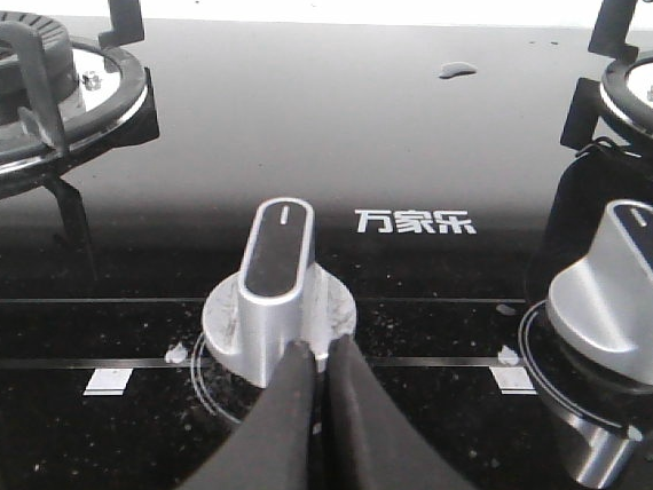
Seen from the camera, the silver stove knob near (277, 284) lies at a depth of 0.131 metres.
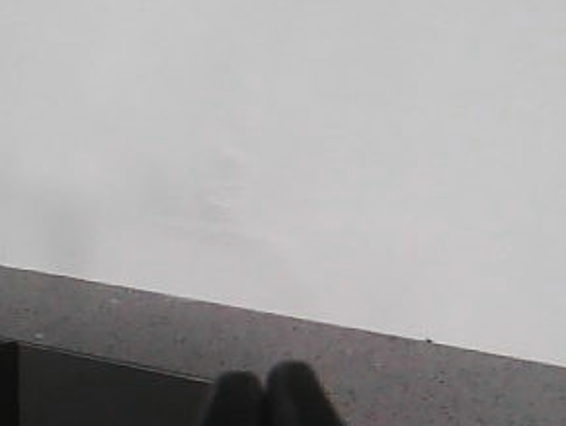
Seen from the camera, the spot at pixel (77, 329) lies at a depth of 0.581 metres.
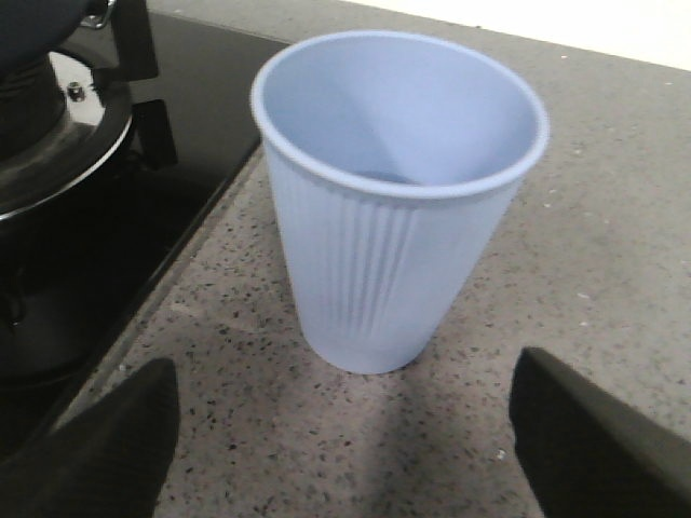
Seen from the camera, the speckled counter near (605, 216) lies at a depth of 0.285 metres.
